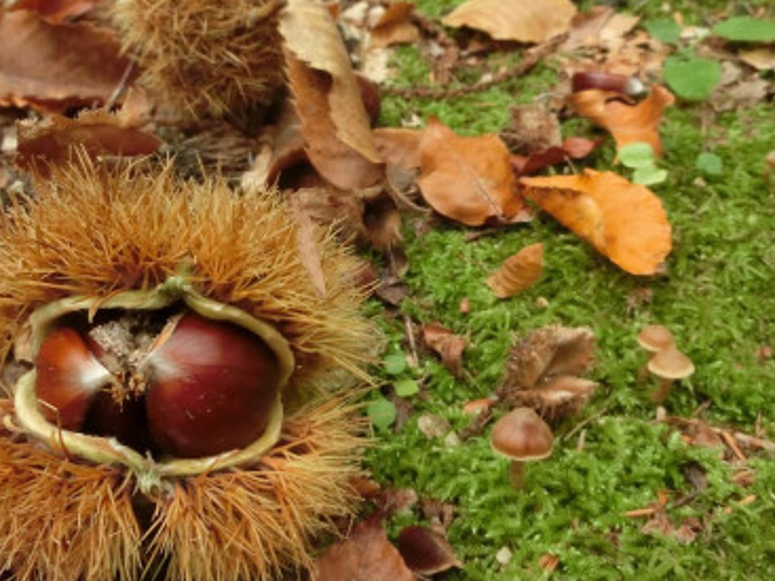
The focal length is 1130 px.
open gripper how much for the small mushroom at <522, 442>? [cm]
~1.3cm.
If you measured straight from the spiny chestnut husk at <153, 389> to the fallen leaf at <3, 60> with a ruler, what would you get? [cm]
~17.3cm.
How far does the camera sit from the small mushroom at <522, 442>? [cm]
~23.8cm.
